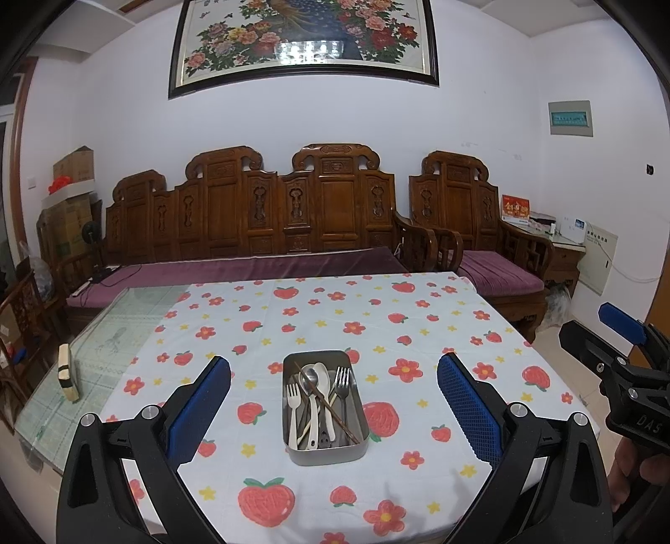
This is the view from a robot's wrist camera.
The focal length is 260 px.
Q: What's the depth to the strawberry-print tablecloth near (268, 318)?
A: 68.1 centimeters.
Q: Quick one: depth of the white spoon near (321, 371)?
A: 46.2 centimeters.
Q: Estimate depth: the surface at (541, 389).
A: 38.9 centimeters.
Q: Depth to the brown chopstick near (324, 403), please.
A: 40.7 centimeters.
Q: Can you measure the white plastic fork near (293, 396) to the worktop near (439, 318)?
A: 44.7 centimeters.
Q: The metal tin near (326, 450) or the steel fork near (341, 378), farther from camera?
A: The steel fork.
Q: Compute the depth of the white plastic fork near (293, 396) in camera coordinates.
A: 42.7 centimeters.
